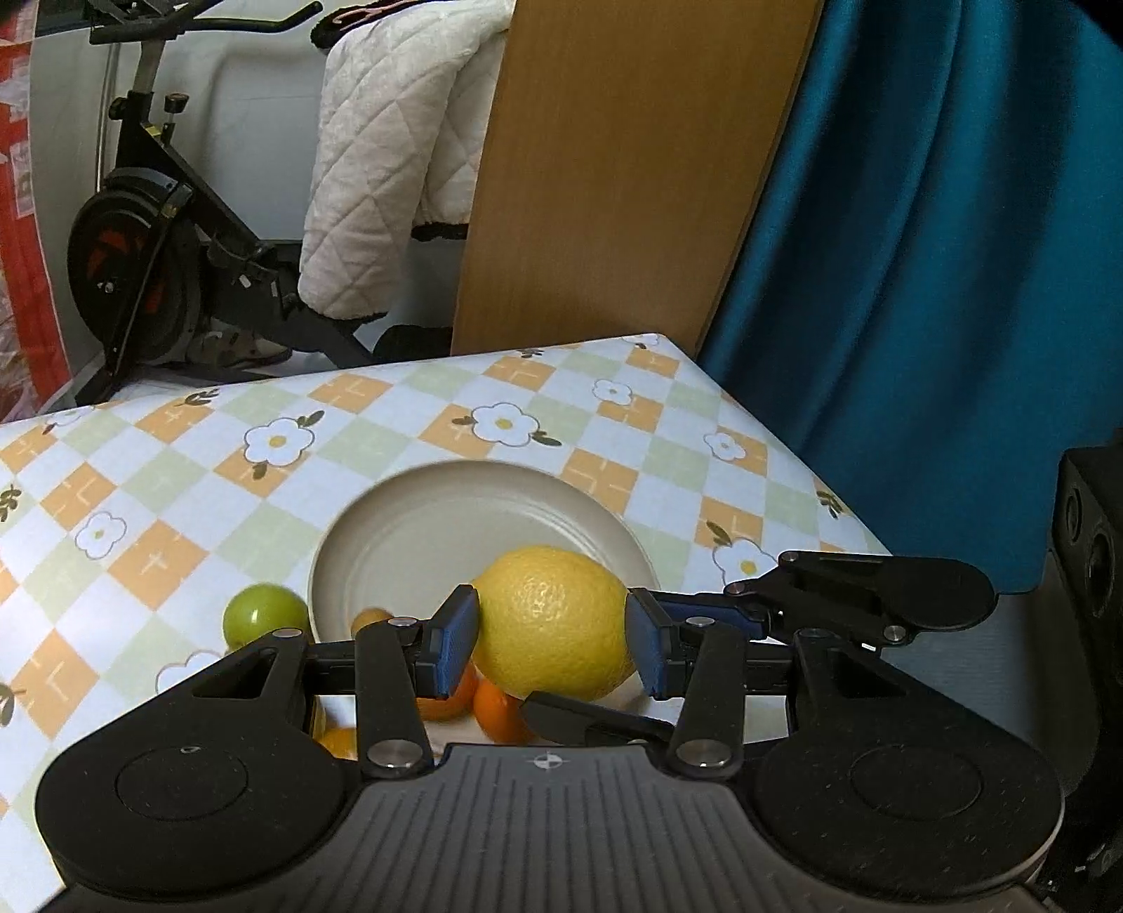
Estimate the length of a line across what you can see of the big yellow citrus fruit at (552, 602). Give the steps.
Real size ≈ 4.7 cm
Opposite edges: (552, 546), (553, 693)
Size in the image = √((553 − 552)² + (693 − 546)²) = 147 px
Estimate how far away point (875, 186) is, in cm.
42.5
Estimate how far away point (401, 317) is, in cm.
125.1
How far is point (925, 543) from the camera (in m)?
0.443
